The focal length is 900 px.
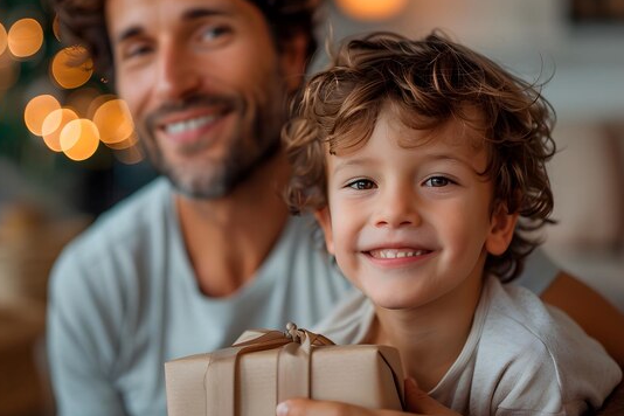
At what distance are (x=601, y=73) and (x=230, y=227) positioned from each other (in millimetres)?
3825

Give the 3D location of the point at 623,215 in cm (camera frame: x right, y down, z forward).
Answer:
(113, 3, 330)

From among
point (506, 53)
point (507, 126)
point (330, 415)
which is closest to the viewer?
point (330, 415)

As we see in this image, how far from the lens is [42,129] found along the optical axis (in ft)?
11.9

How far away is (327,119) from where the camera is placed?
900mm

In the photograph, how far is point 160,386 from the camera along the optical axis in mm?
1418

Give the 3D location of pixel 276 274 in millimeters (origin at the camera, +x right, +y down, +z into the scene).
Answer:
(-57, 106, 1441)

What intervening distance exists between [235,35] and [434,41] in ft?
1.60

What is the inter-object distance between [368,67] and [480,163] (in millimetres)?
146

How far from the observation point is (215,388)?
78cm

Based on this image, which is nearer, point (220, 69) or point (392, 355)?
point (392, 355)

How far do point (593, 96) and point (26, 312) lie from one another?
328 centimetres

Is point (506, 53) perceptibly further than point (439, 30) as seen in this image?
Yes

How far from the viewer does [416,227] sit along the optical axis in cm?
85

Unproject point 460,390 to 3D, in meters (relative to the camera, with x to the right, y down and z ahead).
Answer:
(0.15, 0.18, 0.90)

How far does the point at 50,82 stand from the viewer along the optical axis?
350 centimetres

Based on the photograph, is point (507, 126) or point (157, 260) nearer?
point (507, 126)

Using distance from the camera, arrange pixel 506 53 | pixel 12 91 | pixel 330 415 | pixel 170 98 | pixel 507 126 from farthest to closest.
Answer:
1. pixel 506 53
2. pixel 12 91
3. pixel 170 98
4. pixel 507 126
5. pixel 330 415

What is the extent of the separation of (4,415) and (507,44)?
10.7ft

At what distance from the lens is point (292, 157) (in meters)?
1.06

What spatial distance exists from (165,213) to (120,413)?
336 millimetres

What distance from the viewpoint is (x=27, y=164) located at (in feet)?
12.5

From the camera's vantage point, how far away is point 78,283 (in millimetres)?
1457
